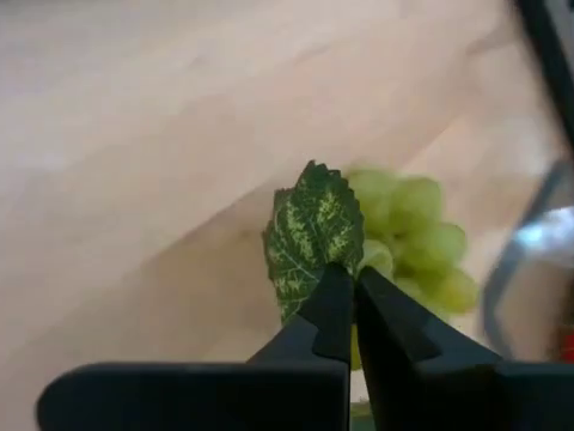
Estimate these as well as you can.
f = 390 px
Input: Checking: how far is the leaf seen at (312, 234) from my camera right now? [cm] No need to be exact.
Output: 12 cm.
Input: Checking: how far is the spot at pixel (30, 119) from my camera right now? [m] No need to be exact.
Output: 0.15 m.
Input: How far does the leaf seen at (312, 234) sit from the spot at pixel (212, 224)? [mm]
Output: 74 mm.
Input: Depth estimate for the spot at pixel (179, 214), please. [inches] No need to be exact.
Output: 7 in.
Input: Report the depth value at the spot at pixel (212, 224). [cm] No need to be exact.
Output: 18 cm.
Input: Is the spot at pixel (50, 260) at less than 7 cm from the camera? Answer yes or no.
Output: No.
